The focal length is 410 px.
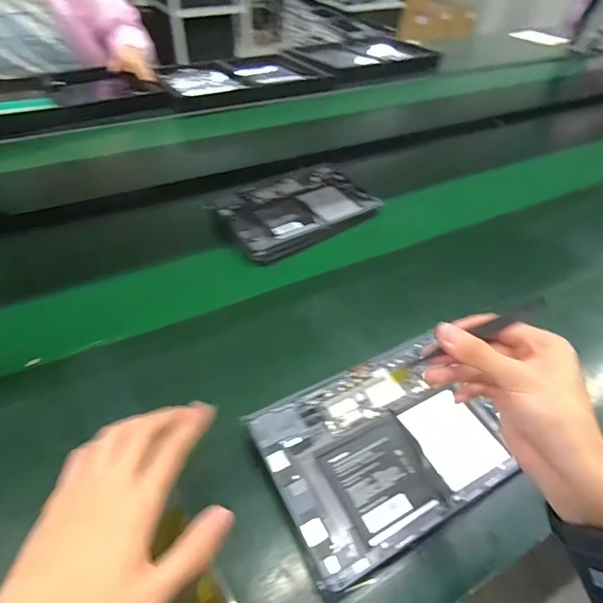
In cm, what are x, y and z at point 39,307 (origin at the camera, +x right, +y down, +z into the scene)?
(-33.3, 0.7, 51.8)

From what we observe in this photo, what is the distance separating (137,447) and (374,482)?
0.707 feet

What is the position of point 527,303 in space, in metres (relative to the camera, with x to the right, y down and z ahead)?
(0.333, 0.003, 0.599)

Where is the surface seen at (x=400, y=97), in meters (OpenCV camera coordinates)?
(0.362, -0.747, 1.490)

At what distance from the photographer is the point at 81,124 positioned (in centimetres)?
95.0

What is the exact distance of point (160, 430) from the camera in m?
0.29

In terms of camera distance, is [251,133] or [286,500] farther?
[251,133]

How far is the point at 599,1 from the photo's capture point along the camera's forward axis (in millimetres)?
1507

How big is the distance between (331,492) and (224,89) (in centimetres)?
107.3

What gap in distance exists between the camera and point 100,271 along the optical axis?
827mm

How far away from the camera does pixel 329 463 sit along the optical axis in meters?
0.39

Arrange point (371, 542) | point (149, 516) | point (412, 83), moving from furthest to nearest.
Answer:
point (412, 83) > point (371, 542) > point (149, 516)

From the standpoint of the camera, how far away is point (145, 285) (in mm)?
602

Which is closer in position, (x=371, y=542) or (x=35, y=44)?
(x=371, y=542)

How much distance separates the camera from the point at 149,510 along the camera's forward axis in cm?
25.5

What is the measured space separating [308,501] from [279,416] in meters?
0.08

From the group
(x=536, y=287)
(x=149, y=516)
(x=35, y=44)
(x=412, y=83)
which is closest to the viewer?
(x=149, y=516)

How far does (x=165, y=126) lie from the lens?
106.2 centimetres

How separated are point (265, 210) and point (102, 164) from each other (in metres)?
0.77

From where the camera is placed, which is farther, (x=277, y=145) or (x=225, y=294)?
(x=277, y=145)

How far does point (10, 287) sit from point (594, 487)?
2.646 feet

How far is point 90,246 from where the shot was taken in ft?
2.63

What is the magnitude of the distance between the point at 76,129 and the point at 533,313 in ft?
3.35
